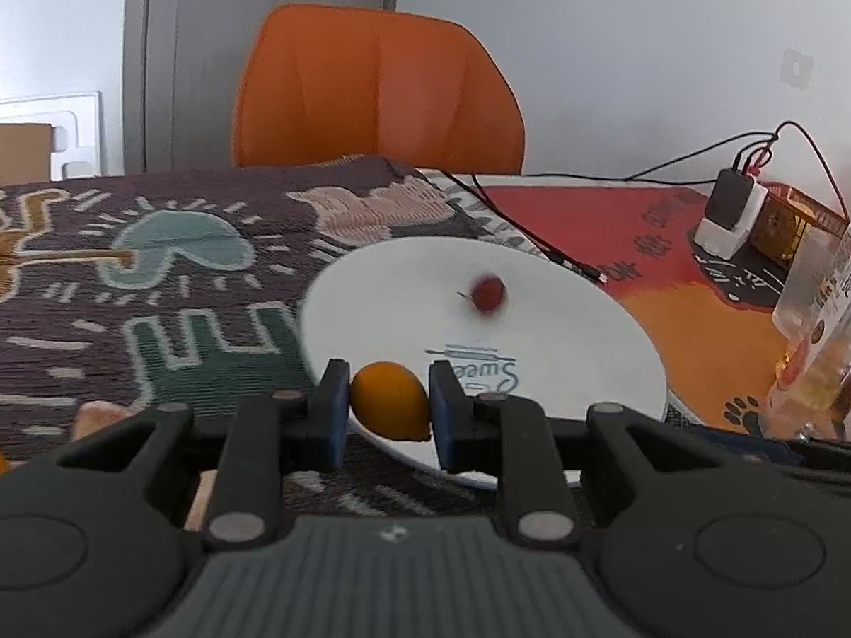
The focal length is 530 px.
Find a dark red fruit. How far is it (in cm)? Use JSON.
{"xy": [487, 293], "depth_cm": 33.9}
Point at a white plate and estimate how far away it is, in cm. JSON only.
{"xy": [561, 344], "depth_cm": 31.5}
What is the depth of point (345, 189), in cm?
49.4
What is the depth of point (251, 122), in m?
0.653
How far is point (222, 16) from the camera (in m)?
1.436
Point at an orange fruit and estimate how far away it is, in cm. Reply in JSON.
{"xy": [388, 395], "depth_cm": 12.6}
